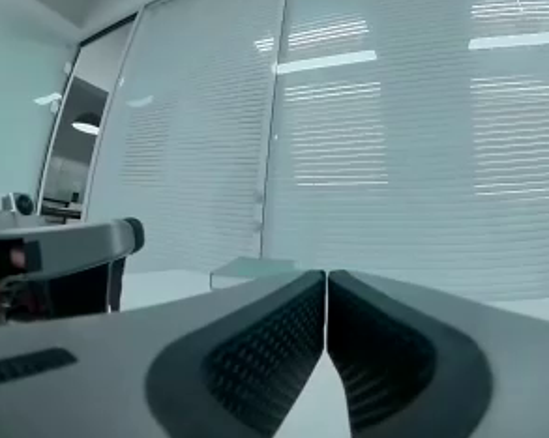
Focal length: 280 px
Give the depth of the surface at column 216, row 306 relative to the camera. 92 mm
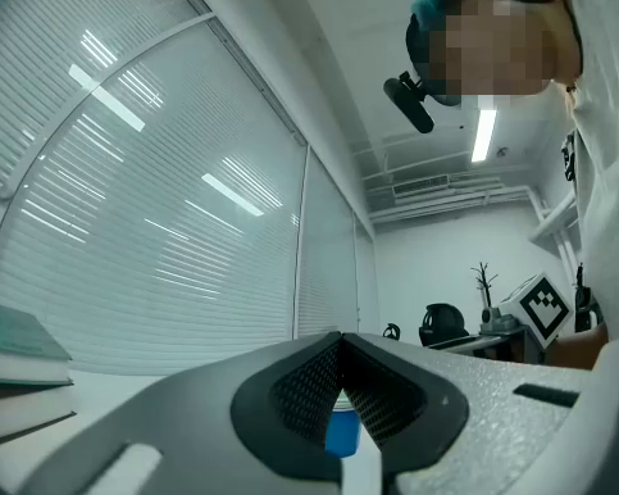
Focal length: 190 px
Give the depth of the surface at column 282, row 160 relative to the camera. 1122 mm
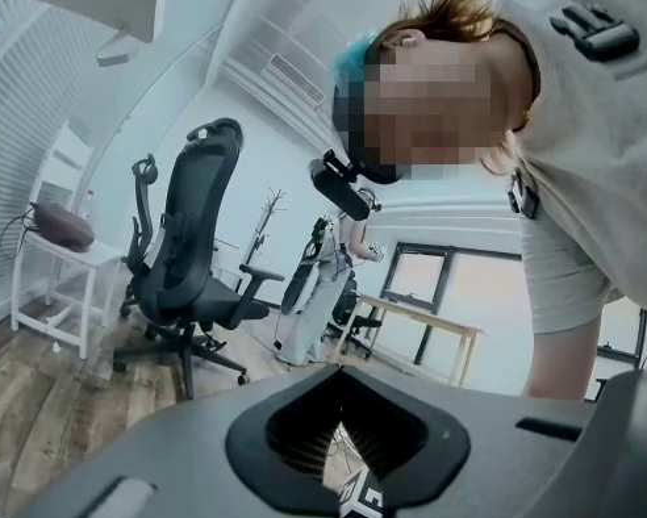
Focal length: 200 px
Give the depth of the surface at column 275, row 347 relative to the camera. 1603 mm
